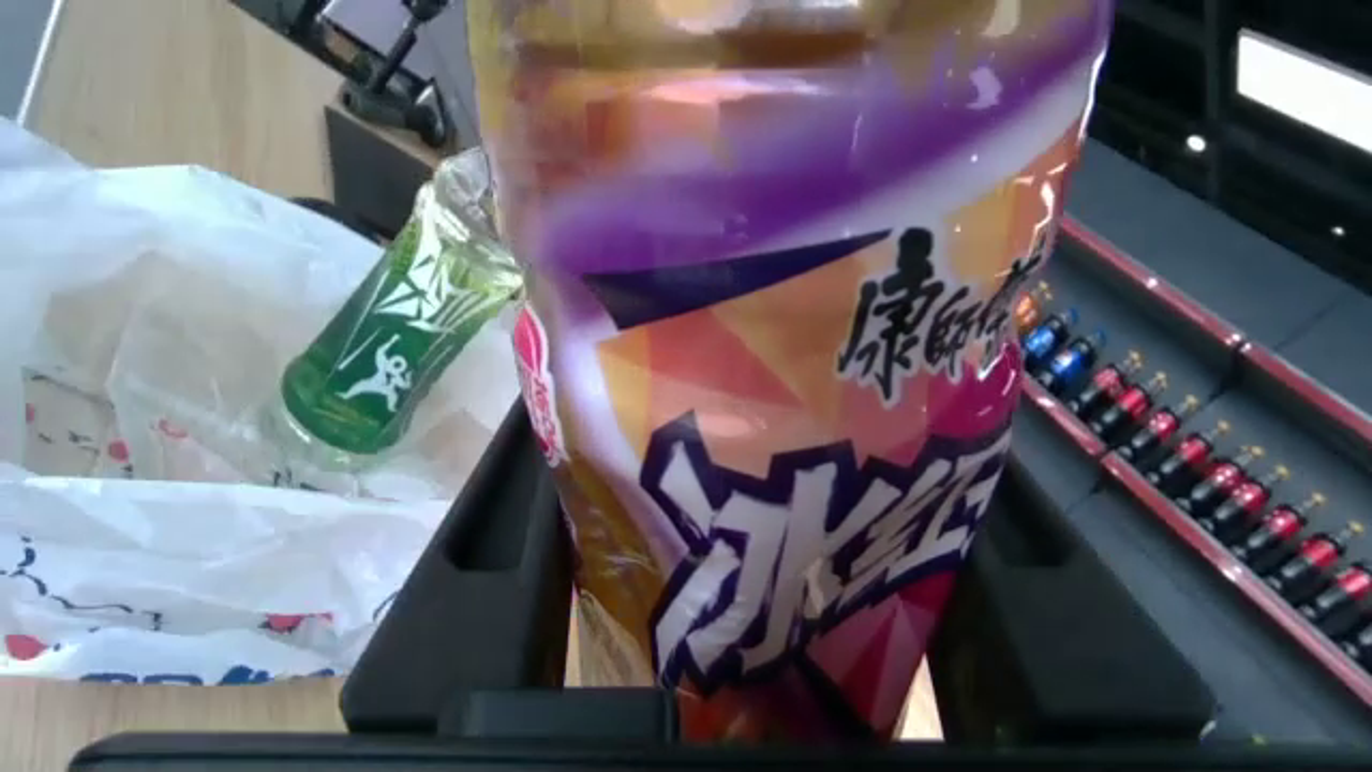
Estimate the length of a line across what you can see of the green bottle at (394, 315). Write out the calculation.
Real size ≈ 5.0 cm
Endpoints: (359, 289), (451, 359)
Apparent size = √((451 - 359)² + (359 - 289)²) = 116 px
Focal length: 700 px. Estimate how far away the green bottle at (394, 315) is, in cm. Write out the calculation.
Depth = focal length · real size / apparent size = 700 · 5.0 / 116 = 30.2 cm
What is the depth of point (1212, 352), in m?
1.637
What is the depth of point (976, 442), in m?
0.073
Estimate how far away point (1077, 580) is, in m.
0.078
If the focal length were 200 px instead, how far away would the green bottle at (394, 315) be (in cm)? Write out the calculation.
Depth = focal length · real size / apparent size = 200 · 5.0 / 116 = 8.6 cm
